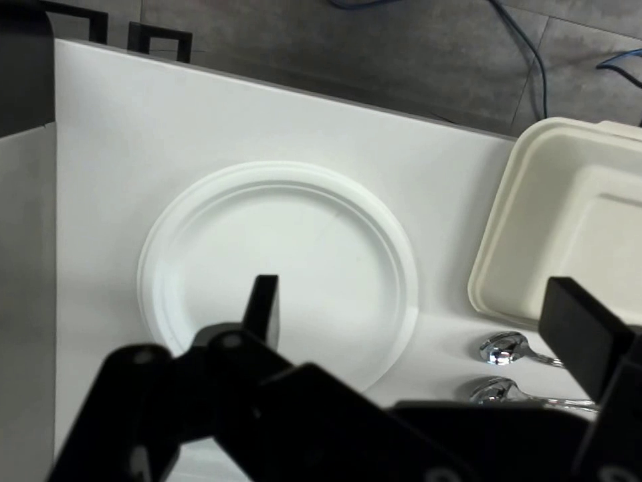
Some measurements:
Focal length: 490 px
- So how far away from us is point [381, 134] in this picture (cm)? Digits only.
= 35.9
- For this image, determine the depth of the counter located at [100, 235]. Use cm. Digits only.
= 38.4
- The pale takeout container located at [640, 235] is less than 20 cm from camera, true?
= no
